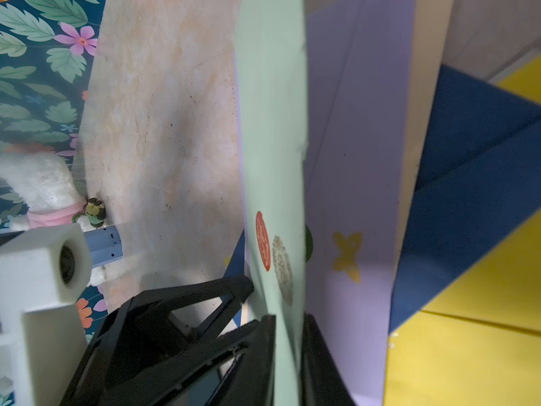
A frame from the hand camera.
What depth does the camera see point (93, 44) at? roughly 390 mm
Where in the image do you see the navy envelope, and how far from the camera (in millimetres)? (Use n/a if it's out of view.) (490, 158), 80 mm
